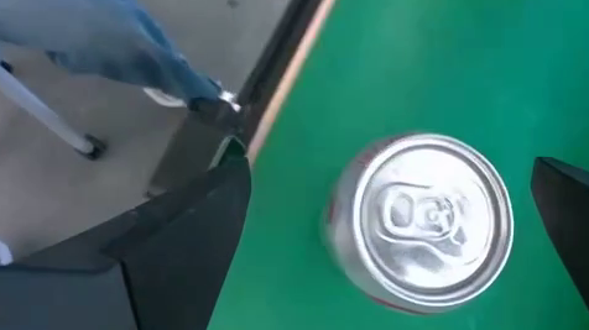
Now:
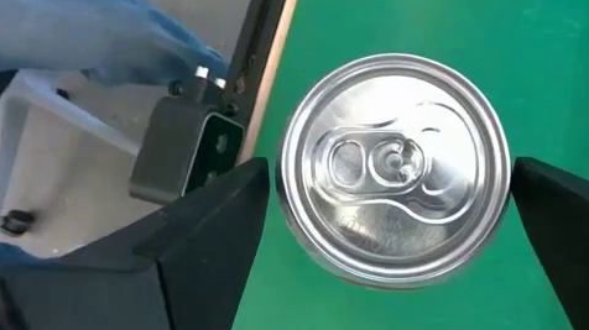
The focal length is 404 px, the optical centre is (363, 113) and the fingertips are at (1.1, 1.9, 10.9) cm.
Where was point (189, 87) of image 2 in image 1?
[214, 108]
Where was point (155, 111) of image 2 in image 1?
[185, 126]
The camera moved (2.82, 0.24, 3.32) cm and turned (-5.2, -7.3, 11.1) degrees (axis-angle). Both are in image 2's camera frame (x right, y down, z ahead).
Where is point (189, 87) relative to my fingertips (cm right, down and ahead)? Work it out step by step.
In image 1: (214, 108)
Lens distortion: small
Without the rotation = (214, 108) rotated by (5.2, 7.3, -11.1) degrees = (268, 95)
Disparity in x = 268 - 189 = 79 px
Pixels from centre = 268 - 363 = -95 px
Depth = (focal length × move right - pixels from centre × move ahead) / disparity = (404 × 2.82 - (-95) × 3.32) / 79 = (1139.28 - (-315.4)) / 79 = 1454.68 / 79 = 18.4 cm
Right of the camera = (x - centre x) × depth / focal length = (189 - 363) × 18.4 / 404 = -7.9 cm
Down from the camera = (y - centre y) × depth / focal length = (87 - 113) × 18.4 / 404 = -1.2 cm
From the fingertips = (right, down, depth) - fingertips = (-7.9, -1.2, 18.4) - (1.1, 1.9, 10.9) = (-9.0, -3.1, 7.5) cm
Would the fingertips close on that exact spot? no
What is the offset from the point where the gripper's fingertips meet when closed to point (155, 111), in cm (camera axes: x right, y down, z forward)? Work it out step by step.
In image 1: (185, 126)
Lens distortion: small
Without the rotation = (185, 126) rotated by (5.2, 7.3, -11.1) degrees = (246, 117)
Disparity in x = 246 - 155 = 91 px
Pixels from centre = 246 - 363 = -117 px
Depth = (focal length × move right - pixels from centre × move ahead) / disparity = (404 × 2.82 - (-117) × 3.32) / 91 = (1139.28 - (-388.44)) / 91 = 1527.72 / 91 = 16.8 cm
Right of the camera ≈ -8.8 cm
Down from the camera ≈ -0.1 cm
From the fingertips = (right, down, depth) - fingertips = (-8.8, -0.1, 16.8) - (1.1, 1.9, 10.9) = (-9.9, -2.0, 5.9) cm
Would the fingertips close on that exact spot? no
